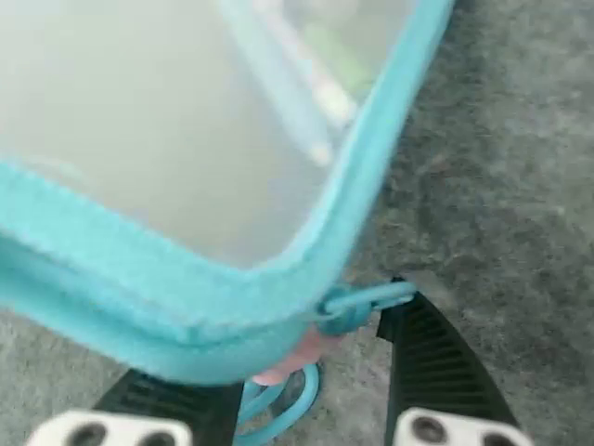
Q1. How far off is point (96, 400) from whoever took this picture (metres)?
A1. 0.198 m

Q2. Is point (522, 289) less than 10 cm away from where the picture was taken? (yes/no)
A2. no

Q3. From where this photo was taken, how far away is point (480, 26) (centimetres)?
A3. 18.8 cm

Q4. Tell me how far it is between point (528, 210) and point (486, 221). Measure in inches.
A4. 0.6 in

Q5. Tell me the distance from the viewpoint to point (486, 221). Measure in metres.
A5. 0.172 m

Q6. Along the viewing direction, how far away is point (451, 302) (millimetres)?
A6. 169 mm

